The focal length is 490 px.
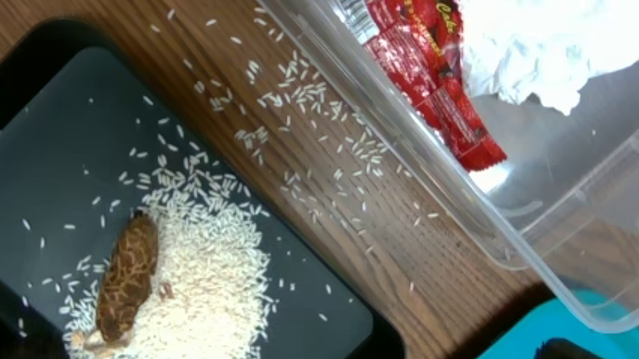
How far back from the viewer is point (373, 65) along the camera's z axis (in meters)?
0.209

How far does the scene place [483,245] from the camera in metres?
0.318

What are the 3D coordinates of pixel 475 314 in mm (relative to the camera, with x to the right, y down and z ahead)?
(104, 90, 327)

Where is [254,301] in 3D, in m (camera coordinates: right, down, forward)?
(-0.041, 0.077, 0.305)

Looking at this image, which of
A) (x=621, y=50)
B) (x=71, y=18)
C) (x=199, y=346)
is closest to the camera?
(x=621, y=50)

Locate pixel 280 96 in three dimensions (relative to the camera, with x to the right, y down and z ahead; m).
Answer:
(-0.024, -0.049, 0.290)

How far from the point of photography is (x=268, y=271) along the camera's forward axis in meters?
0.304

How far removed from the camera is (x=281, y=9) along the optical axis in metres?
0.279

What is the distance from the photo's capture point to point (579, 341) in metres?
0.335

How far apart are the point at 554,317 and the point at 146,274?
0.265 metres

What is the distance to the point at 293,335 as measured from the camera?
312mm

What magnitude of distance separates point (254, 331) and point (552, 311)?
19.8 cm

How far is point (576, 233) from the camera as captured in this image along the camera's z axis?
30.1 centimetres

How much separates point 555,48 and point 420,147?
8.9 cm

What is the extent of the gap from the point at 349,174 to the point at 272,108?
0.202 feet

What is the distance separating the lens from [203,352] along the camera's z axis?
30.6 cm

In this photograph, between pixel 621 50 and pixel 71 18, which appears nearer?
pixel 621 50

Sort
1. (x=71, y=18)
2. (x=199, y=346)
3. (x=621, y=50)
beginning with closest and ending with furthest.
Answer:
(x=621, y=50)
(x=71, y=18)
(x=199, y=346)

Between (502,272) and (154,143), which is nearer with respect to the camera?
(154,143)

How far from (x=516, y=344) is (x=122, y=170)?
0.914 ft

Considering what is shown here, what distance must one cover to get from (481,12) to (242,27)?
13.0 cm

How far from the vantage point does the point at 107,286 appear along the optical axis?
0.896ft
